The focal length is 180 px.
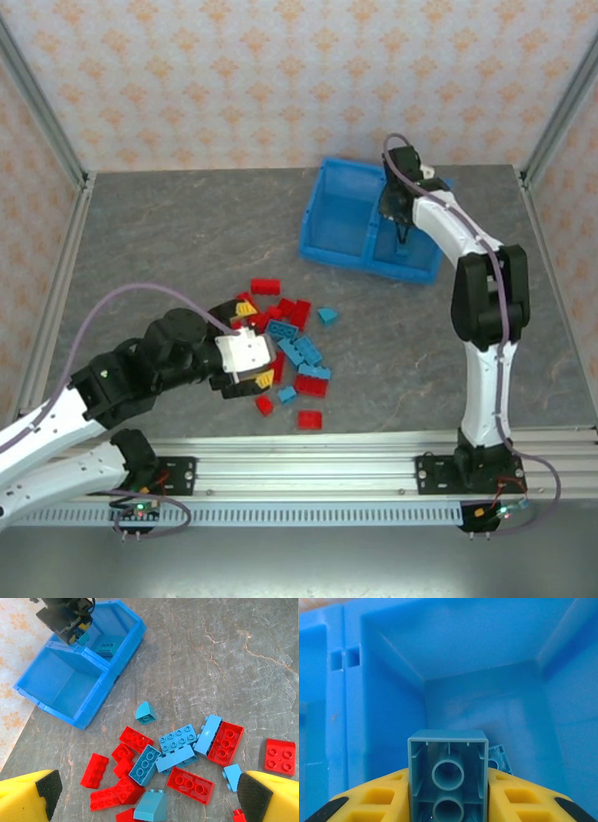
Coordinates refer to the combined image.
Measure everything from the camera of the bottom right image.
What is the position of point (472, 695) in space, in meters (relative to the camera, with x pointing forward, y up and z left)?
(0.193, 0.014, -0.023)

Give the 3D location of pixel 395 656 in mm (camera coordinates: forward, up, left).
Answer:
(147, 42, 45)

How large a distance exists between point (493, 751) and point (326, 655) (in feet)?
0.53

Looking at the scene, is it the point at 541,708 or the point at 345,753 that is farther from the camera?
the point at 541,708

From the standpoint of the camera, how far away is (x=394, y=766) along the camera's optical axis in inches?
4.88

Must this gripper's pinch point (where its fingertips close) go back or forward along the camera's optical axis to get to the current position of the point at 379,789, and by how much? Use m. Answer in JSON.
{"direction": "back", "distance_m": 0.024}

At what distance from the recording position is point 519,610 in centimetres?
12.4

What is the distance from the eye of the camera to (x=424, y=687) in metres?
0.20

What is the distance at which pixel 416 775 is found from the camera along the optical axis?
78mm

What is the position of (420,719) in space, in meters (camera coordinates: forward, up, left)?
(0.179, -0.011, 0.030)

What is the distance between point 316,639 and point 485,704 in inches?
5.90

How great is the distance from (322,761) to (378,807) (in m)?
0.20

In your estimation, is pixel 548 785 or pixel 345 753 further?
pixel 548 785

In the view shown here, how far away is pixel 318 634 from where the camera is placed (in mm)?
120

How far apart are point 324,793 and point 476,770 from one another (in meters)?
0.21

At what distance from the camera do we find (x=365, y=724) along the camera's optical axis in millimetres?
100

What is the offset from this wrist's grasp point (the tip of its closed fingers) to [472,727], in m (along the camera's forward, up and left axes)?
(0.093, 0.016, -0.022)

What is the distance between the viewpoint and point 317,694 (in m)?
0.21

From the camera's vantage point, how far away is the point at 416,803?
7.7 cm

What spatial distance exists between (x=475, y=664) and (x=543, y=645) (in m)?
0.06

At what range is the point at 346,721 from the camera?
0.10m

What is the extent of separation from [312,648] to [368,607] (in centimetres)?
6.1

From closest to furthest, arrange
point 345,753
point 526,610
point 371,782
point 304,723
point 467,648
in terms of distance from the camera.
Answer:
point 371,782, point 345,753, point 526,610, point 467,648, point 304,723

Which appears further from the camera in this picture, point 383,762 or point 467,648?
point 467,648

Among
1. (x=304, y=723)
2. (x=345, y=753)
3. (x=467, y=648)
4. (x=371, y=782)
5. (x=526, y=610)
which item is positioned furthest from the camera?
(x=304, y=723)

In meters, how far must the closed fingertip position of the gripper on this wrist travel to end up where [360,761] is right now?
0.05

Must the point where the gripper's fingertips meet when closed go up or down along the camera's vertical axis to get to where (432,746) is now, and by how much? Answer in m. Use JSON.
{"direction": "up", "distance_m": 0.018}
